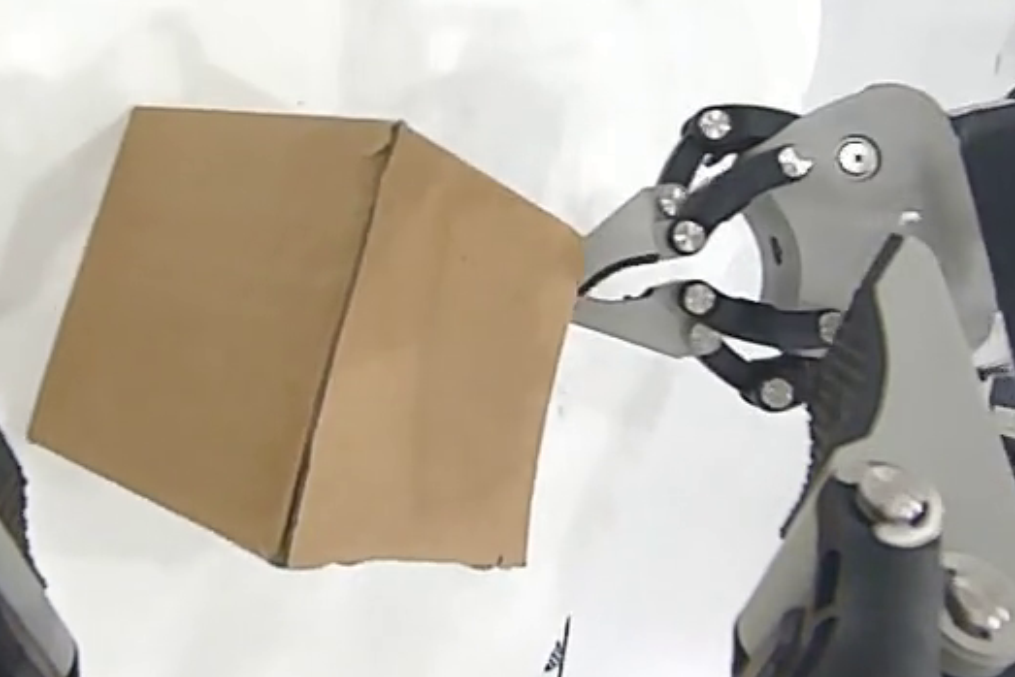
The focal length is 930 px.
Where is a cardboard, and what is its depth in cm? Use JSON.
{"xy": [313, 332], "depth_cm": 16.4}
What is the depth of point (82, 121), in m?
0.208
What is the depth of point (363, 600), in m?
0.306
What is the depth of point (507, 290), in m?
0.203
